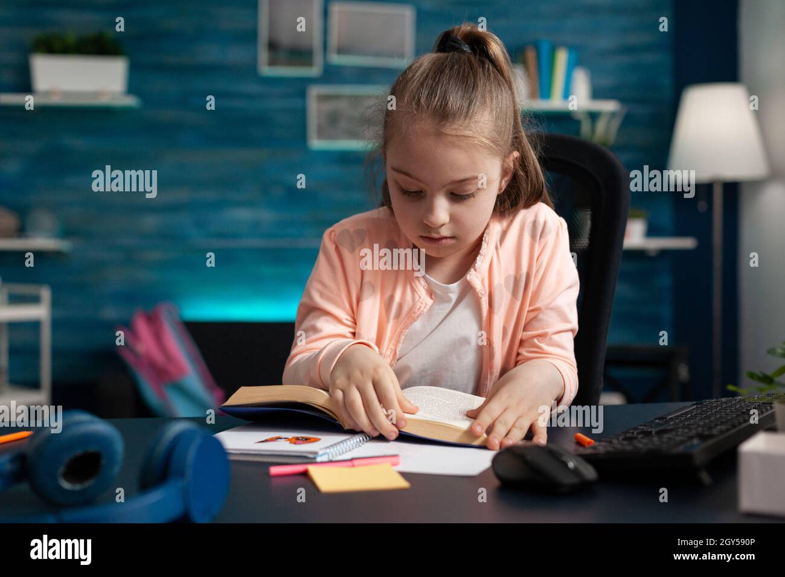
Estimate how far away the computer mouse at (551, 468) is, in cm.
60.8
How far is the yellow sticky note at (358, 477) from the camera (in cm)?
64.9
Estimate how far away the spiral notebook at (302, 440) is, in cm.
75.9
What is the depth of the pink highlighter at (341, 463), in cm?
69.3
